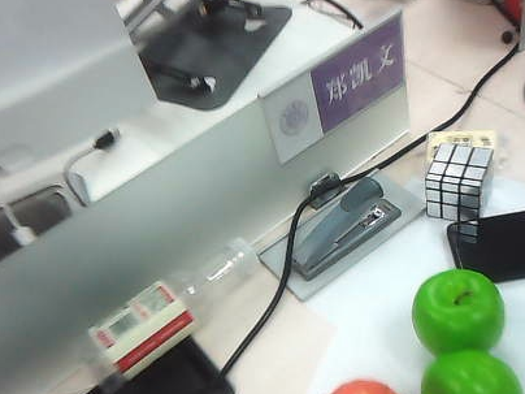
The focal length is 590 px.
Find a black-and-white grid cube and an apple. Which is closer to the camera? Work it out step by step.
Black-and-white grid cube: pixel (458, 172), depth ~ 60.9 cm
Apple: pixel (458, 312), depth ~ 49.5 cm
Depths: 49.5 < 60.9
Closer: apple
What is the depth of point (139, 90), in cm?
63.1
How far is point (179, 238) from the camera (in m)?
0.607
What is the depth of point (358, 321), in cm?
59.2
